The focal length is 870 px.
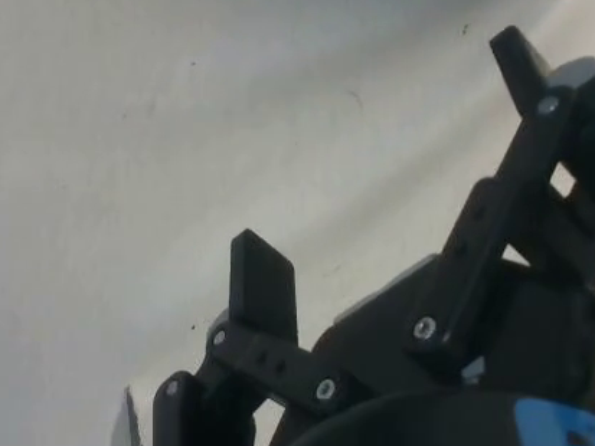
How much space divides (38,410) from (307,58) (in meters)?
0.318

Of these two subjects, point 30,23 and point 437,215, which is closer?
point 30,23

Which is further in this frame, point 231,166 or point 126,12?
point 231,166

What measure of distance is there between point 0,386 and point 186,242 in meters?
0.172

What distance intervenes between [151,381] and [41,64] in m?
0.244

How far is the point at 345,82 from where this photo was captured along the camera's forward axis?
1.859 ft

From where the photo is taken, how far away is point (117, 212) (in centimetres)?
57.2

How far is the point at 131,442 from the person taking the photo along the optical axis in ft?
2.151

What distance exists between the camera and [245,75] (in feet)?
1.807

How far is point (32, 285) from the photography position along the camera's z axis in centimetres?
58.3

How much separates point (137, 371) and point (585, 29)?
38.4cm

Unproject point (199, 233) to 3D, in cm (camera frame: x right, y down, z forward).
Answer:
(-6.6, 0.7, 59.2)

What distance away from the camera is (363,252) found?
24.58 inches

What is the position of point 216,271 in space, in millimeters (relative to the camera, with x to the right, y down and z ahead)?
(-56, 34, 606)

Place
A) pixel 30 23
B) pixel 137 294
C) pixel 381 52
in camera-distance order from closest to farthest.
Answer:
pixel 30 23 < pixel 381 52 < pixel 137 294

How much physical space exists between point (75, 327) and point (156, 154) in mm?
140

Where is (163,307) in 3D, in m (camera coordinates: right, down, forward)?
(-0.094, 0.059, 0.611)

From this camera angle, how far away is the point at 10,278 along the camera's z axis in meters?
0.578

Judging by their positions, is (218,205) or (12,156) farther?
(218,205)

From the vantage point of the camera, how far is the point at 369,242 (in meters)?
0.622

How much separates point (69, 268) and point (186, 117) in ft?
0.430

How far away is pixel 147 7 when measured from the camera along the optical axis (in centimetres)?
52.1

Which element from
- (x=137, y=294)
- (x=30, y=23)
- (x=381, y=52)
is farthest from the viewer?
(x=137, y=294)
